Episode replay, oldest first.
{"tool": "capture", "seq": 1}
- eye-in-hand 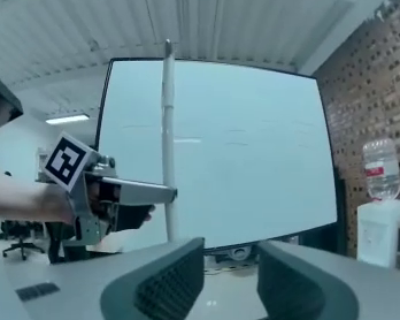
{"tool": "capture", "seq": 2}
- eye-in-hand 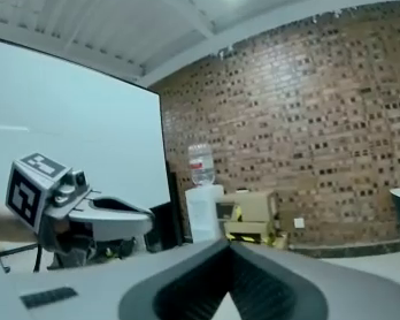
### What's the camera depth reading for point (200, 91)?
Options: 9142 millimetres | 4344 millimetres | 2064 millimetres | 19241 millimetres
2064 millimetres

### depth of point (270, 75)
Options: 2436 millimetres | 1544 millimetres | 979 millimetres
1544 millimetres

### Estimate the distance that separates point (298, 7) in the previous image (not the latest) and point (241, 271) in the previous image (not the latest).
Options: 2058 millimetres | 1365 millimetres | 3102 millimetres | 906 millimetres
3102 millimetres

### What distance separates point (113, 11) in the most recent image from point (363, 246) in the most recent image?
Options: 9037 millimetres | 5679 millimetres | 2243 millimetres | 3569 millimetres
3569 millimetres

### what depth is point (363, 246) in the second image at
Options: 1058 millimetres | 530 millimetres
1058 millimetres

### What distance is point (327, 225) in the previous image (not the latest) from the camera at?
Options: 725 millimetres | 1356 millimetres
725 millimetres

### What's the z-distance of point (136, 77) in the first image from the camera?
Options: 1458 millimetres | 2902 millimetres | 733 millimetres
733 millimetres

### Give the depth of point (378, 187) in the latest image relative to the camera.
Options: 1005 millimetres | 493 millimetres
1005 millimetres

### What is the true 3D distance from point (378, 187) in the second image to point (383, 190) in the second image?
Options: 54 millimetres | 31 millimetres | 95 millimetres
54 millimetres

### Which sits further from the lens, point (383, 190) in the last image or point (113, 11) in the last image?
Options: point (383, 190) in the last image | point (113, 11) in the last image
point (113, 11) in the last image

